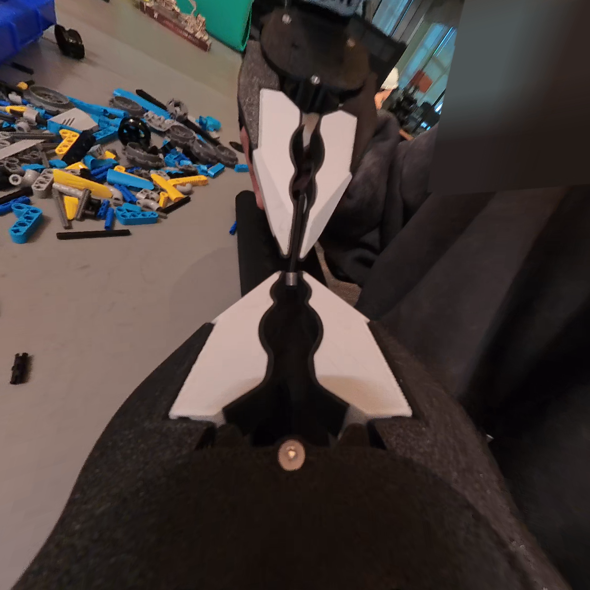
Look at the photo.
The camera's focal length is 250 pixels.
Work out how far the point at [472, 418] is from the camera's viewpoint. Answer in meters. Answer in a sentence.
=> The point at [472, 418] sits about 0.168 metres away.
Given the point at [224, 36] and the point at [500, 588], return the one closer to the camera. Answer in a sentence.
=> The nearer one is the point at [500, 588].
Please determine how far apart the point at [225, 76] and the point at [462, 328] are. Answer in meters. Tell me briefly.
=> Just about 0.862 metres.
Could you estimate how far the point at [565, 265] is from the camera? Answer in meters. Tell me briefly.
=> About 0.149 metres from the camera.
